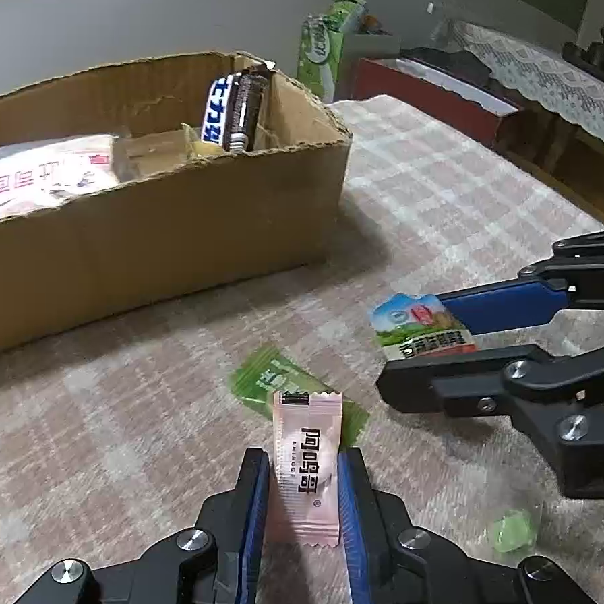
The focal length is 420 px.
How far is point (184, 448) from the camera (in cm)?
13.2
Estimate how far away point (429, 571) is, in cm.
6.9
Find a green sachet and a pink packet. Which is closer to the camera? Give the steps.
Green sachet: at (267, 369), depth: about 15.2 cm
Pink packet: at (301, 509), depth: about 11.7 cm
Comparison: 11.7 < 15.2
Closer: pink packet
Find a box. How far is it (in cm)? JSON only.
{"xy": [200, 223], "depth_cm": 13.9}
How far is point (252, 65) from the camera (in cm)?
20.9
